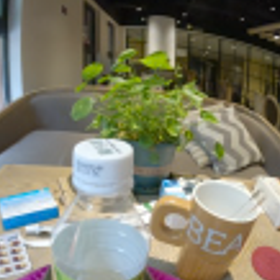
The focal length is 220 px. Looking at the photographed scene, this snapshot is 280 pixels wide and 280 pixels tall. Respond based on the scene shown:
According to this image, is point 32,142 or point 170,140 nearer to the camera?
point 170,140

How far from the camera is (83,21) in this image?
3193 mm

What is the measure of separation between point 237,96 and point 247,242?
613.8 cm

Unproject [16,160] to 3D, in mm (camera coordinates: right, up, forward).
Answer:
(-619, -86, 1014)

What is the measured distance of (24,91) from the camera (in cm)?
159.9

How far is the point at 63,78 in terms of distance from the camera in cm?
251.7

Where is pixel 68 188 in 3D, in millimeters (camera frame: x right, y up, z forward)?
(-136, -91, 405)

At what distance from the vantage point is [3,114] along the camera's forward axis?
1113mm

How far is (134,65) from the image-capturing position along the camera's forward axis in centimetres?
504.4

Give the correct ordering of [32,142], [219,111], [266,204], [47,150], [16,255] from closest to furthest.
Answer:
[16,255]
[266,204]
[47,150]
[32,142]
[219,111]

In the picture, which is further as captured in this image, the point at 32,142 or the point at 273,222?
the point at 32,142

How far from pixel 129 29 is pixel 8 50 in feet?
15.395

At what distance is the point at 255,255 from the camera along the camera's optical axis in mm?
321

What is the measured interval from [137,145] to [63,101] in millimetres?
1142

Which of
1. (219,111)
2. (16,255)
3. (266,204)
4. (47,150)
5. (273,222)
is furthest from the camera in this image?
(219,111)

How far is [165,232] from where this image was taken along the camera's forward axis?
0.274 meters

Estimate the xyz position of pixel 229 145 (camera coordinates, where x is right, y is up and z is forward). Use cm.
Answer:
(52.9, -0.9, 124.2)

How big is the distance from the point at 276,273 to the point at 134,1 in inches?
212.80

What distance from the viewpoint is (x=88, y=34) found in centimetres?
368.4

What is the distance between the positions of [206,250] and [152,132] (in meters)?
0.254

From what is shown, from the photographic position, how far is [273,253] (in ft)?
1.069

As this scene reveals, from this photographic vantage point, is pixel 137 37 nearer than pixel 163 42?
No

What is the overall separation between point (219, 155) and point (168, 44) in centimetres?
488.5
